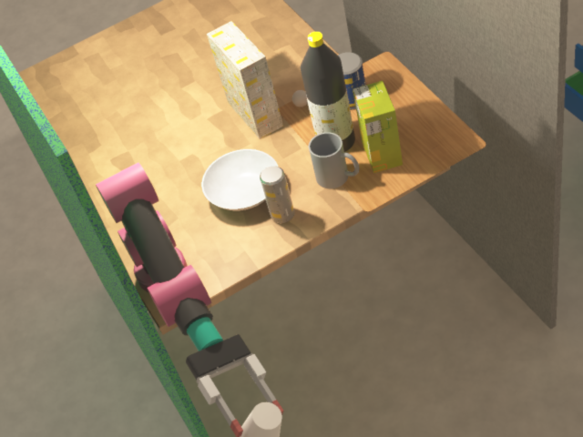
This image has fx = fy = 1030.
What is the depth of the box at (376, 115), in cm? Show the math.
Actual size ~ 19.3 cm
Edge pixels: (371, 83), (386, 169)
Apparent size = sqrt((386 - 371)**2 + (169 - 83)**2) = 87 px
Depth = focal length * actual size / apparent size = 1030 * 19.3 / 87 = 228.5 cm
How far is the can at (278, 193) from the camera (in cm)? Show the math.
Actual size ~ 5.2 cm
Edge pixels: (265, 198), (288, 191)
Apparent size = sqrt((288 - 265)**2 + (198 - 191)**2) = 24 px
Depth = focal length * actual size / apparent size = 1030 * 5.2 / 24 = 223.2 cm
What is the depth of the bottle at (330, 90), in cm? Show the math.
Actual size ~ 8.4 cm
Edge pixels: (306, 96), (345, 88)
Apparent size = sqrt((345 - 306)**2 + (96 - 88)**2) = 40 px
Depth = focal length * actual size / apparent size = 1030 * 8.4 / 40 = 216.3 cm
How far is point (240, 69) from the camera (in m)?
2.242
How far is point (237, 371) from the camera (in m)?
3.112
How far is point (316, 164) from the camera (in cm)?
222.3
